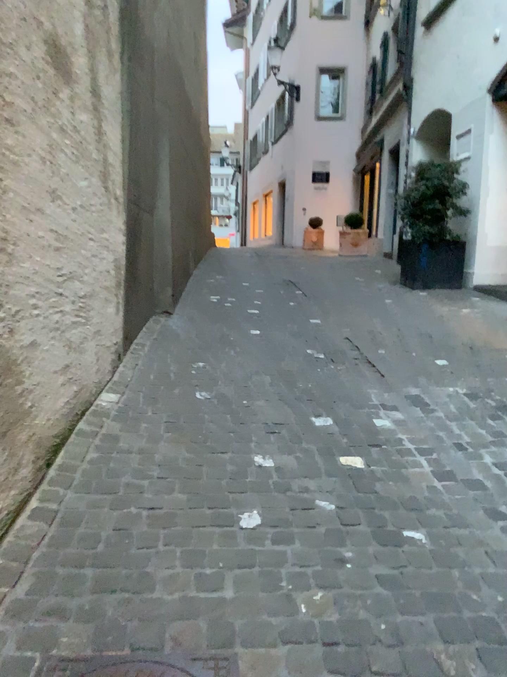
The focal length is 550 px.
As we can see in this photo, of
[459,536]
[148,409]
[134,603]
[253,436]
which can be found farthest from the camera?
[148,409]

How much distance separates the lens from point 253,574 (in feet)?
5.79

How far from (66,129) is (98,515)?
1690 millimetres

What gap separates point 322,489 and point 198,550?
0.64m

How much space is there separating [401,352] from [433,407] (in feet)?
3.54

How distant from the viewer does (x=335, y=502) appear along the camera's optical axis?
7.19ft

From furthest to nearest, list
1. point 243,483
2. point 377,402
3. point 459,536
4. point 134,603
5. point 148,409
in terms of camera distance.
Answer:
point 377,402, point 148,409, point 243,483, point 459,536, point 134,603

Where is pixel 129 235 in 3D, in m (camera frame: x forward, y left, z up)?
(4.01, 0.89, 0.69)

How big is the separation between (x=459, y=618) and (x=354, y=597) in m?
0.31

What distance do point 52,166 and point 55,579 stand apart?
1.60 meters

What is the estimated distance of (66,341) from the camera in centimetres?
245

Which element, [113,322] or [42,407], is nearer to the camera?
[42,407]

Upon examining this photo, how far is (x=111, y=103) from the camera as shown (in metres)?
3.34

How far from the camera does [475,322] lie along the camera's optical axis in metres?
4.99

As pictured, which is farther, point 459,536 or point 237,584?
point 459,536

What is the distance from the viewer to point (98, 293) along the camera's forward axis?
3.03 metres

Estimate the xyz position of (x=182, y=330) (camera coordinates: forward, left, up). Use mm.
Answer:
(4582, 583, 4)

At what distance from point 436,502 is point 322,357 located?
189 cm

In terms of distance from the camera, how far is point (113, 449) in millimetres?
2486

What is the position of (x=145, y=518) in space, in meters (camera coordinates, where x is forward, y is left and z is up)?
(2.02, 0.39, -0.68)

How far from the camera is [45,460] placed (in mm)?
2213

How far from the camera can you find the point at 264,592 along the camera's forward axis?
1.69 m
